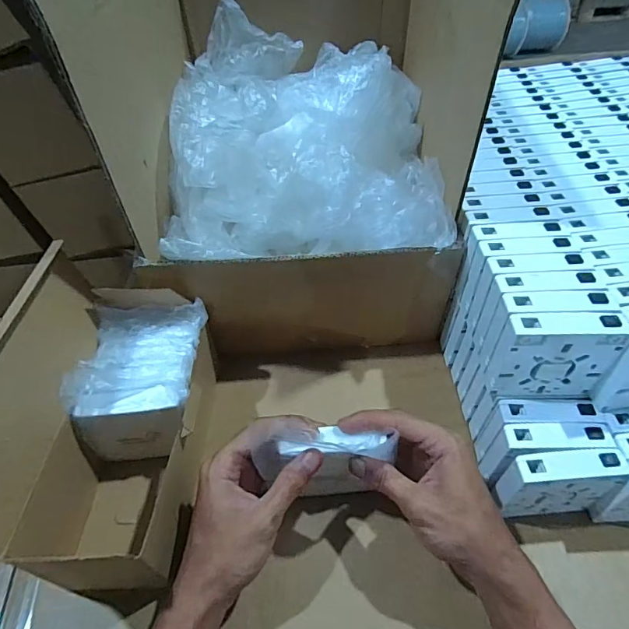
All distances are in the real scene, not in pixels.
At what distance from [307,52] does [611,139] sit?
1.234 feet

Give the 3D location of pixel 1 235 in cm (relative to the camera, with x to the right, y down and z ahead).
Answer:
(-33.0, -8.5, 47.3)

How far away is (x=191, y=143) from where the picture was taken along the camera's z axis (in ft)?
1.34

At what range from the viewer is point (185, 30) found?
1.612 ft

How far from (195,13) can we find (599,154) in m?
0.48

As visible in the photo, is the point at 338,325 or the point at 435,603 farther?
the point at 338,325

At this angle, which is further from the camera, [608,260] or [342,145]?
[342,145]

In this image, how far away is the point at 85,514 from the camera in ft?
1.35

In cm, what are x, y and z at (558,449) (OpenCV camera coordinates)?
(19.3, 10.6, 35.5)

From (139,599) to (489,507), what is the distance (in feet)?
0.91

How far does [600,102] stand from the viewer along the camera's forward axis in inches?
21.04

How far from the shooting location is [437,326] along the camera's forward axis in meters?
0.50

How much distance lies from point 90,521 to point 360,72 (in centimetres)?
49.2

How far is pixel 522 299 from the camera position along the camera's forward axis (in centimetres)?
34.0

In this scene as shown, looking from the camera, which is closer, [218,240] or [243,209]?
[218,240]

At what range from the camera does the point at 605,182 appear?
0.43m

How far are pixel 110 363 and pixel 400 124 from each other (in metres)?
0.39

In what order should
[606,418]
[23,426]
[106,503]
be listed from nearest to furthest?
1. [23,426]
2. [606,418]
3. [106,503]

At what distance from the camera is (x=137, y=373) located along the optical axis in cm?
39.1

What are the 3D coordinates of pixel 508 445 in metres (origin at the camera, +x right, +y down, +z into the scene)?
(0.156, 0.104, 0.361)

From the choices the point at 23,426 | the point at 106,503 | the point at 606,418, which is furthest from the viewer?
the point at 106,503

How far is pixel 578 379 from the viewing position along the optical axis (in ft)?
1.19

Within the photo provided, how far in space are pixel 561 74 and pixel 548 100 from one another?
8.8 cm
